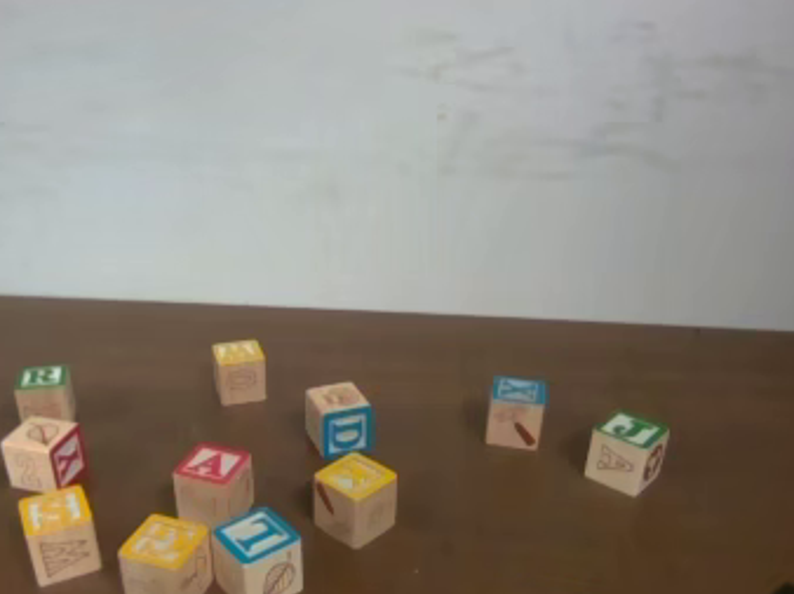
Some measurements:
> Width across the yellow-faced cube at <52, 513>, please. Report lengths in cm.
Approximately 2.9 cm.
> What's the z-distance of the yellow-faced cube at <52, 513> from the camera in cm?
The depth is 35.9 cm.
> Depth estimate for the leaf-picture cube at <254, 543>, please. Report lengths in cm.
It's roughly 33.5 cm from the lens.
